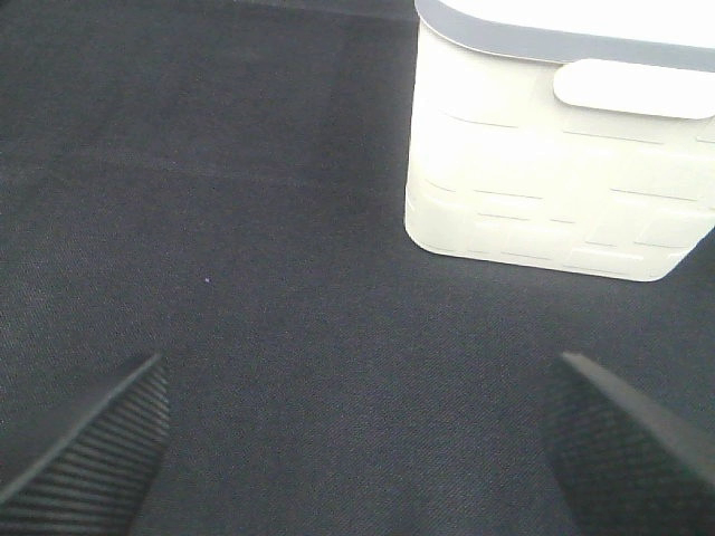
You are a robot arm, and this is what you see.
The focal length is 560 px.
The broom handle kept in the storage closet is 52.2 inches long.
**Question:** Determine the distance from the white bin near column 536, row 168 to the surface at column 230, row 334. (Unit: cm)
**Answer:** 23.7

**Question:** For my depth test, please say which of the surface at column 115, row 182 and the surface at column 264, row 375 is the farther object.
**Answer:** surface at column 115, row 182

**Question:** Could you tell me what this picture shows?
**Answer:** A white bin with a grey rim sits on a dark cloth-like surface, with two ridged gripper fingers blurred at the bottom corners.

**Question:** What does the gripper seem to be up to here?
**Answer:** Possibly approaching a container

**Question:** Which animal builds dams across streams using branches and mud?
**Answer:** The beaver

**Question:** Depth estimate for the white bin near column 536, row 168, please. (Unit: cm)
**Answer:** 35.3

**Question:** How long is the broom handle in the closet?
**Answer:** The broom handle is 52.2 inches long.

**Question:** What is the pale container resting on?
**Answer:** It is resting on a dark, fabric-like surface.

